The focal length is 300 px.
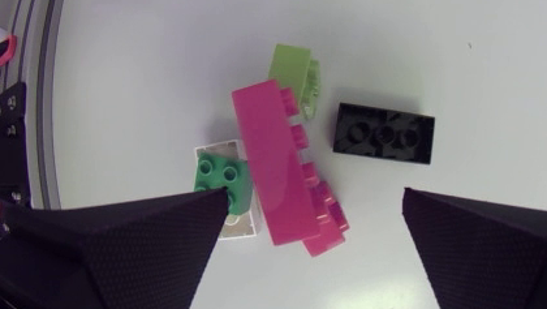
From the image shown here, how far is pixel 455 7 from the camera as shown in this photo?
0.607 feet

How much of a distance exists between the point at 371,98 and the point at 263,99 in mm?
111

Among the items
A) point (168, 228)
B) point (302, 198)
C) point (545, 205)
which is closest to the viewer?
point (168, 228)

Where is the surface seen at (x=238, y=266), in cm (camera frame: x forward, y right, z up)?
(21.2, -2.8, -8.4)

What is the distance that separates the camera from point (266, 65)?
210 mm

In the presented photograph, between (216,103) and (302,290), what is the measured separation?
151 millimetres

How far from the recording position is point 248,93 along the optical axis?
116 mm

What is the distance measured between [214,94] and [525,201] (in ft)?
0.862

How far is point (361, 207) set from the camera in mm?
197

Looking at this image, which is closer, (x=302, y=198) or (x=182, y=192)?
(x=302, y=198)

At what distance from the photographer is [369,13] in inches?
7.77

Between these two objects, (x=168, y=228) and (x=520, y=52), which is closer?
(x=168, y=228)

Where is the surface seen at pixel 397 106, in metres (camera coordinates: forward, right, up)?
(0.193, 0.087, 0.033)

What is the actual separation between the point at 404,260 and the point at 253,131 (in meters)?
0.153

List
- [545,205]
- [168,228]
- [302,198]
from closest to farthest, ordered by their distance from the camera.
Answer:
[168,228] → [302,198] → [545,205]

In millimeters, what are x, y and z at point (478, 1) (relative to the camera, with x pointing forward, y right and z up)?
(181, 170, 126)

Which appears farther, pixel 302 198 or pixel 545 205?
pixel 545 205

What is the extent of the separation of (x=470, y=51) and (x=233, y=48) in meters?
0.186

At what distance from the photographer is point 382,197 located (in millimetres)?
195

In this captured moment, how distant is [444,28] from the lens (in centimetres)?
18.7

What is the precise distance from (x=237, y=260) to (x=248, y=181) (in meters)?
0.074

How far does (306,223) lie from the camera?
111 mm

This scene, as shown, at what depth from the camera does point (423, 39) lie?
0.624ft
